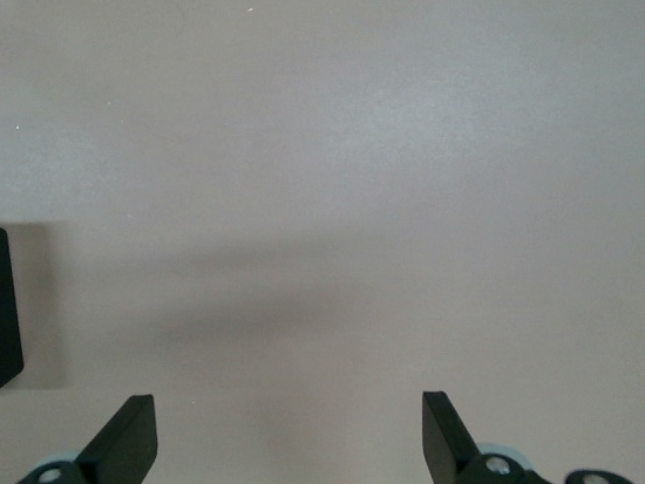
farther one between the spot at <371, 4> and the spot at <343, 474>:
The spot at <343, 474>
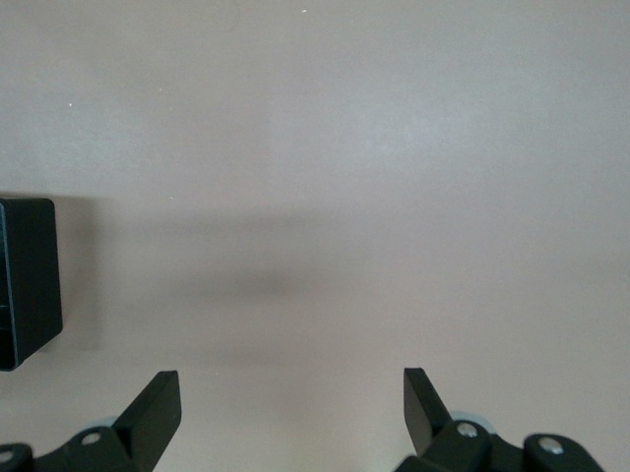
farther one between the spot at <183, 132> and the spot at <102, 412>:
The spot at <102, 412>
